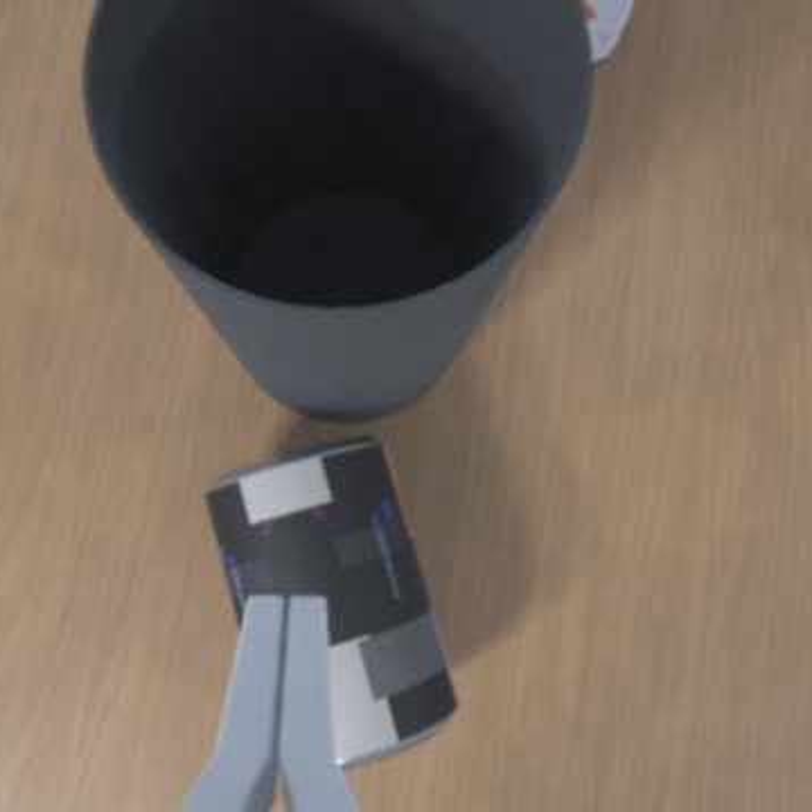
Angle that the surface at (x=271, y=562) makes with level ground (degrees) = 24°
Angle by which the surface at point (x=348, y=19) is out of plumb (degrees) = 0°
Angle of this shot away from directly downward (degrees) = 9°
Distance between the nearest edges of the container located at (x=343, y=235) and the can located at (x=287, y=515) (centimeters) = 1.0 centimeters
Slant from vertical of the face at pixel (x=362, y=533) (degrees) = 60°
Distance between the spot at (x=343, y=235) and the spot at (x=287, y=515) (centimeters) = 14.7 centimeters
